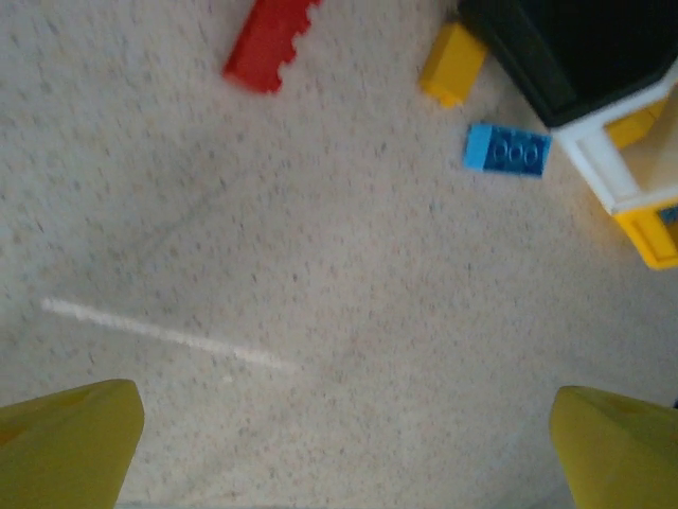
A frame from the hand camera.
Q1. If this photo were flipped top-to-bottom, would the red lego at (265, 47) appear to the left or right of the blue lego at (500, 148)?
A1. Left

Q2. In the horizontal range covered by the blue lego at (500, 148) and the red lego at (265, 47), is the red lego at (265, 47) at the right or left end?
A2. Left

Q3. Making a collage where they overlap and the real depth order is kept, which of the red lego at (265, 47) or the blue lego at (500, 148) goes behind?
A3. The blue lego

Q4. If someone said the blue lego at (500, 148) is nearer the camera than the red lego at (265, 47), would they be wrong or right?
A4. Wrong

